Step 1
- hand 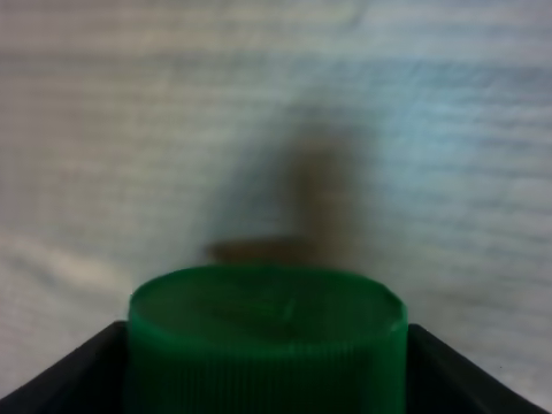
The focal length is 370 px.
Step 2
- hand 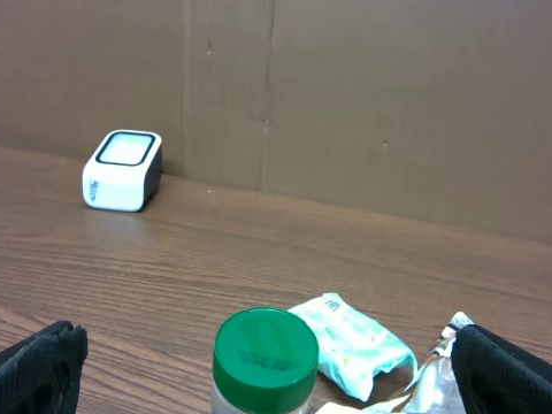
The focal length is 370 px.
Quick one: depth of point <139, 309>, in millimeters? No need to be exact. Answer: approx. 364 mm
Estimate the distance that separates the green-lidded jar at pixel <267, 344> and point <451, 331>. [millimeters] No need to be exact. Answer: approx. 195 mm
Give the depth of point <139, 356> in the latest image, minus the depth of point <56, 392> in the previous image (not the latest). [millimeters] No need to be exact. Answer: 253 mm
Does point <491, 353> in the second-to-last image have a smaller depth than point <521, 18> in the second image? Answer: yes
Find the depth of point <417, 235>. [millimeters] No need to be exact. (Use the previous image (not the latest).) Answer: approx. 118 mm
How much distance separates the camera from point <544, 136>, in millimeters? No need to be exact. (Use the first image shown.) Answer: approx. 111 mm
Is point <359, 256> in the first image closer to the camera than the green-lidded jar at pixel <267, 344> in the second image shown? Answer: yes
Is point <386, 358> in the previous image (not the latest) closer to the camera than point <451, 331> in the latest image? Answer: yes
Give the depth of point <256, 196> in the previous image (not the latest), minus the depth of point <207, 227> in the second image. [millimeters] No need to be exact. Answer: -396 mm
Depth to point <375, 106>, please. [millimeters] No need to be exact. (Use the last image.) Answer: approx. 555 mm
